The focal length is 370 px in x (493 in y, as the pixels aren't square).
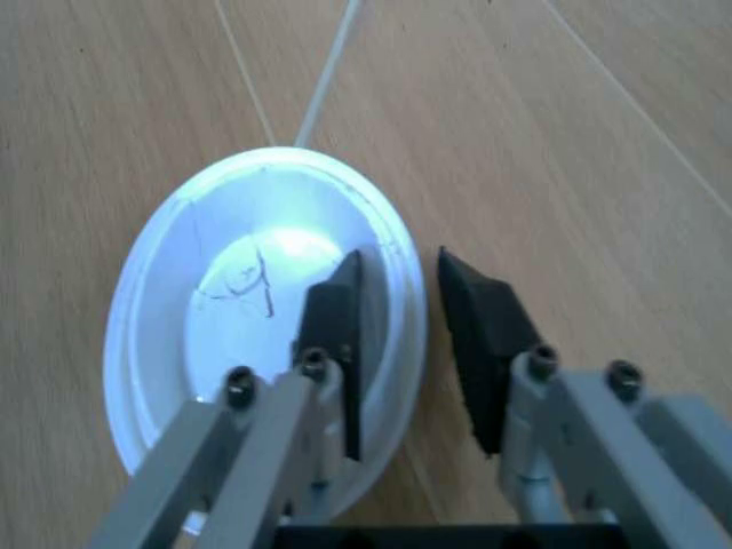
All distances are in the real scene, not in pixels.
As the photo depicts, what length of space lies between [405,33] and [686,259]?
5.52 inches

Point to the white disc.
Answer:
(219, 321)

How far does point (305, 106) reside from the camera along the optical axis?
0.168 metres

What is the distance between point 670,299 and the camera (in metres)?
0.136

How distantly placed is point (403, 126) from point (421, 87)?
0.064ft

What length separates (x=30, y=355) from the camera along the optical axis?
0.133m

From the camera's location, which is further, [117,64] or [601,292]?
[117,64]

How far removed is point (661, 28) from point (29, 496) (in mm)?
299

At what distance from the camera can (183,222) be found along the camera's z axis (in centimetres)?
13.9

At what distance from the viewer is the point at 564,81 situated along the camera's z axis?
17.1 cm

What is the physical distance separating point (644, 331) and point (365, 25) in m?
0.157

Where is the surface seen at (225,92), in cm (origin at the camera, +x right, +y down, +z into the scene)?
(-6.4, -6.4, 17.2)

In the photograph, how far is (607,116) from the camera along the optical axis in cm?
16.4

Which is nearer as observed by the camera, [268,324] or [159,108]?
[268,324]

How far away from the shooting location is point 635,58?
0.175 meters

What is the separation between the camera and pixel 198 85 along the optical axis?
0.173 meters

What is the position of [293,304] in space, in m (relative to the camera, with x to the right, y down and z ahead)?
(-0.027, 0.009, 0.144)
